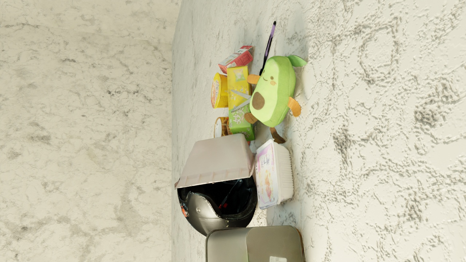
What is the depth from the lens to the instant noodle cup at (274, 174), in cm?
90.7
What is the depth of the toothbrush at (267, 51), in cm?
106.9
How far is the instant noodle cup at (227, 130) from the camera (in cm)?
122.3
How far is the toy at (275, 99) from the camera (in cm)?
89.4
